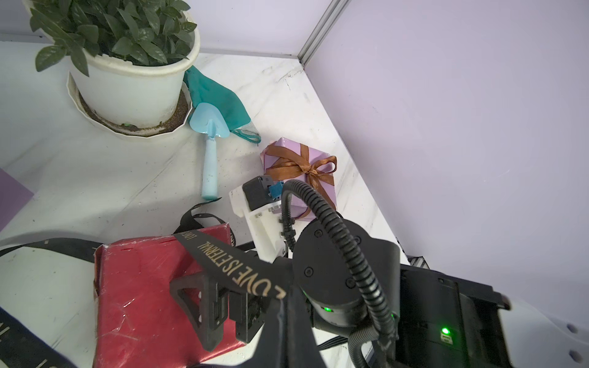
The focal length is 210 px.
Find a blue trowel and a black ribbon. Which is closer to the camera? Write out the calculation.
Blue trowel: pixel (209, 166), depth ≈ 36.1 cm
Black ribbon: pixel (236, 268), depth ≈ 14.9 cm
Compare the depths: 14.9 < 36.1
Closer: black ribbon
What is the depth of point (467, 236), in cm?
54.5
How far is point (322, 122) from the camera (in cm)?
63.2
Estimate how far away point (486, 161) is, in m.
0.47
